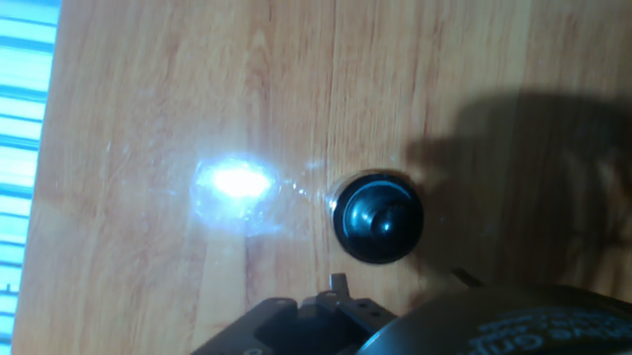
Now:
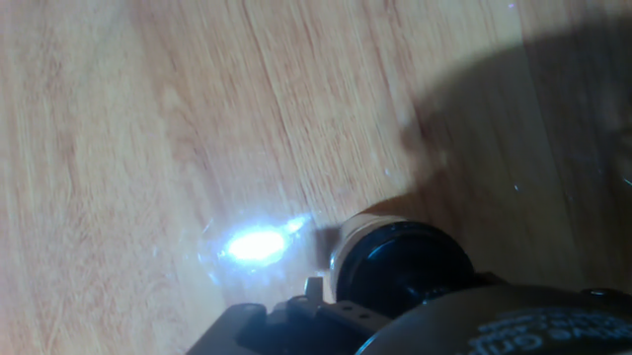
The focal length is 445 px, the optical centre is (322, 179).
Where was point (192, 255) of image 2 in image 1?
[233, 155]
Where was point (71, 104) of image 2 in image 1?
[186, 15]
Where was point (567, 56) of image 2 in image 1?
[544, 117]
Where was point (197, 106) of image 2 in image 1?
[275, 52]
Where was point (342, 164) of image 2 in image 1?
[361, 132]
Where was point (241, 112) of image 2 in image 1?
[304, 68]
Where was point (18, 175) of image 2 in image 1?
[130, 51]
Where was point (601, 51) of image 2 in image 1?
[569, 122]
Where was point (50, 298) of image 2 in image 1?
[124, 147]
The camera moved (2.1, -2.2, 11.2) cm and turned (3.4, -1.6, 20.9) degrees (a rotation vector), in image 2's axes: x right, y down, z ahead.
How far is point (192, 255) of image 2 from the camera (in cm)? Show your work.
In image 1: (233, 155)
Lens distortion: small
With the camera's turn undone = (233, 155) rotated by (-3.4, 1.6, -20.9) degrees = (248, 212)
Parallax in x = 248 - 192 = 56 px
Pixels from centre = 248 - 322 = -74 px
Depth = (focal length * move right - pixels from centre * move ahead) / parallax = (445 * 2.1 - (-74) * 11.2) / 56 = (934.5 - (-828.8)) / 56 = 1763.3 / 56 = 31.5 cm
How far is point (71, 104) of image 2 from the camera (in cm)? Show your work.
In image 1: (186, 15)
Lens distortion: small
With the camera's turn undone = (186, 15) rotated by (-3.4, 1.6, -20.9) degrees = (158, 100)
Parallax in x = 158 - 71 = 87 px
Pixels from centre = 158 - 322 = -164 px
Depth = (focal length * move right - pixels from centre * move ahead) / parallax = (445 * 2.1 - (-164) * 11.2) / 87 = (934.5 - (-1836.8)) / 87 = 2771.3 / 87 = 31.9 cm
